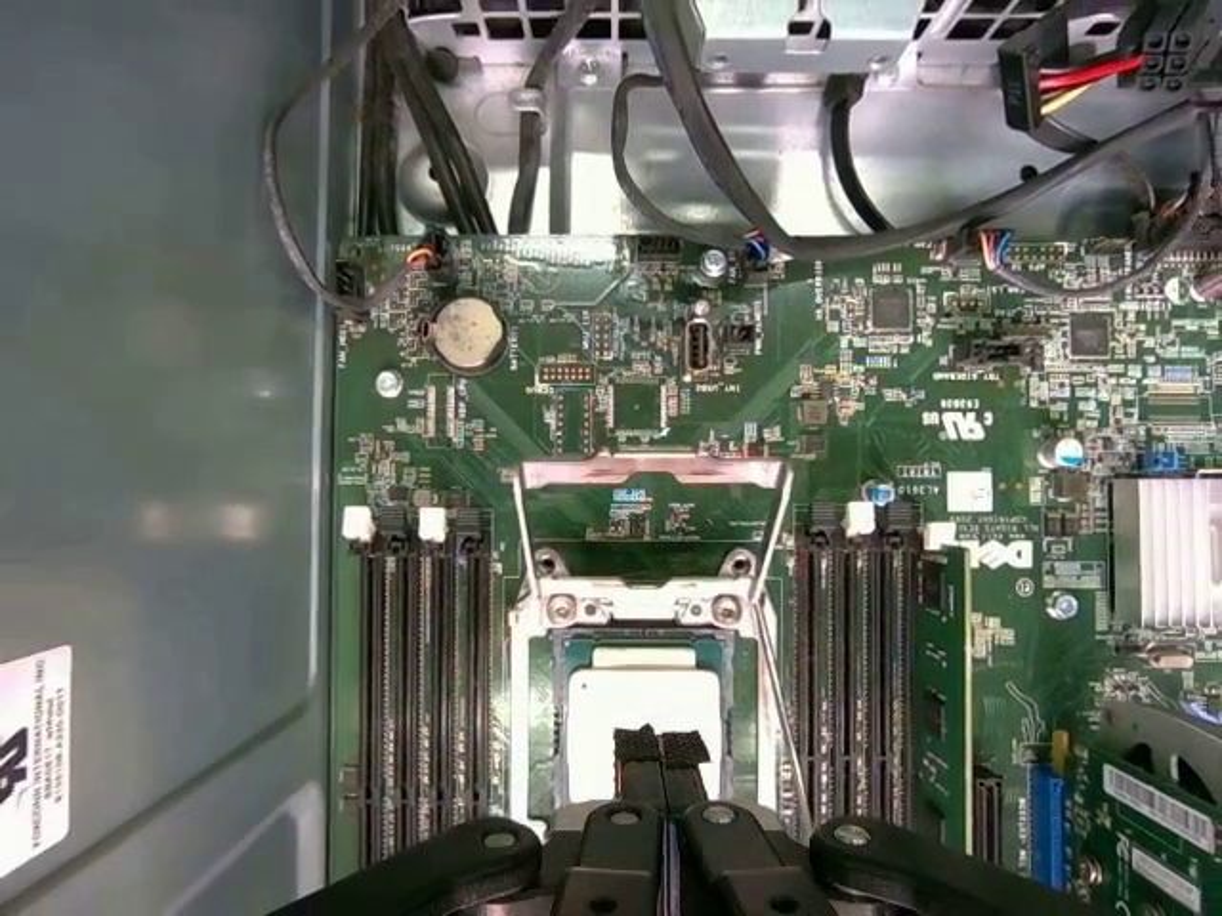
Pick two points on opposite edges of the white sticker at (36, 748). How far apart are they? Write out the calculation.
Physical size ≈ 3.1 cm
Endpoints: (36, 653), (36, 857)
Size in pixels = 857 - 653 = 204 px
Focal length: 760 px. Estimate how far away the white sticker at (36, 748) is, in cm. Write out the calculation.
Distance from the camera = focal length * physical size / size in pixels = 760 * 3.1 / 204 = 11.5 cm
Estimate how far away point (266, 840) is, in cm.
18.6
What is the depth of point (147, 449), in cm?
13.8
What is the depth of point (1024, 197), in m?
0.207
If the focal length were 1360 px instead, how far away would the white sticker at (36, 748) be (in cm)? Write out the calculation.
Distance from the camera = focal length * physical size / size in pixels = 1360 * 3.1 / 204 = 20.7 cm
